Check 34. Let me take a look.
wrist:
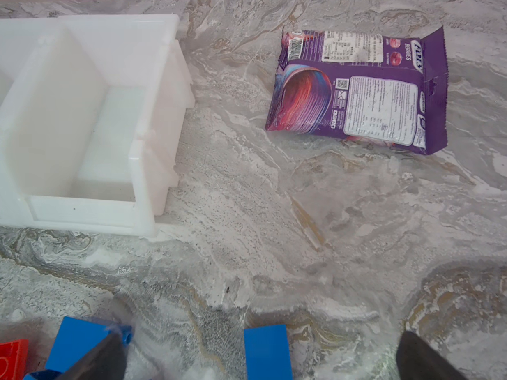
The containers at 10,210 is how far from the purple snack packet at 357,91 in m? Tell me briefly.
Straight line: 0.317 m.
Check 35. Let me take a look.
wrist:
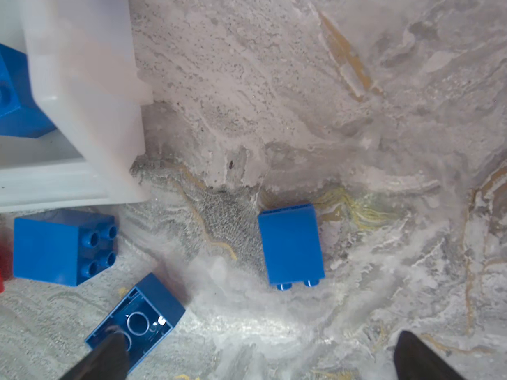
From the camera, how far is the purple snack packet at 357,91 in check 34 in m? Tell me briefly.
Looks like 0.260 m.
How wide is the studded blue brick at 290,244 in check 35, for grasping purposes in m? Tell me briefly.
About 0.031 m.
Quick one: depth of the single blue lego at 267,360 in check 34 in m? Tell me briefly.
The camera is 0.196 m from the single blue lego at 267,360 in check 34.
